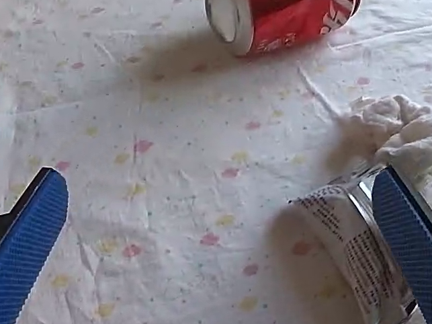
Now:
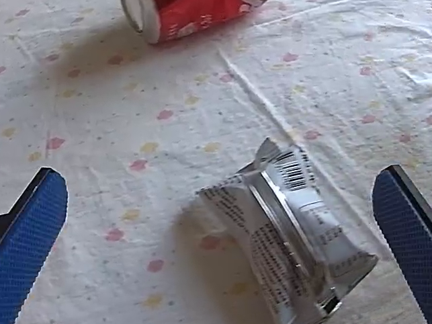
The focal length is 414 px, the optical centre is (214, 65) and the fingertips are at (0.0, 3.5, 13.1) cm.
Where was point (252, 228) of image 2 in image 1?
[348, 235]
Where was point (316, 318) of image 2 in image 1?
[398, 318]
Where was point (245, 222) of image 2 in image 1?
[340, 229]
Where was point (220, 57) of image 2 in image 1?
[300, 75]
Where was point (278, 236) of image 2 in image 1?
[375, 243]
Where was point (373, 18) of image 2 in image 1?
out of view
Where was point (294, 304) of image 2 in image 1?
[381, 305]
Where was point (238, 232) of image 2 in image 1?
[331, 239]
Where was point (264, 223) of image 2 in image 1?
[362, 230]
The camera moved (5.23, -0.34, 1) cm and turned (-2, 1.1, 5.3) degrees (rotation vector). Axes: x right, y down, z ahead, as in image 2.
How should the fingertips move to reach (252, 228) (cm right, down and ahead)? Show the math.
Same point in image 1: (348, 235)
Lens distortion: too large to triangulate
Depth: about 17.7 cm
Right of the camera: about 1.7 cm
Down from the camera: about 7.4 cm
From the fingertips = (right, down, depth) - fingertips = (1.7, 7.4, 17.7) - (0.0, 3.5, 13.1) = (1.7, 3.9, 4.6) cm
Between the fingers? no
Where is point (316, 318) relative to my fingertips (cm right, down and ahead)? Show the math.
Same point in image 1: (398, 318)
Lens distortion: too large to triangulate
Depth: about 15.6 cm
Right of the camera: about 4.6 cm
Down from the camera: about 11.3 cm
From the fingertips = (right, down, depth) - fingertips = (4.6, 11.3, 15.6) - (0.0, 3.5, 13.1) = (4.6, 7.8, 2.5) cm
Between the fingers? no
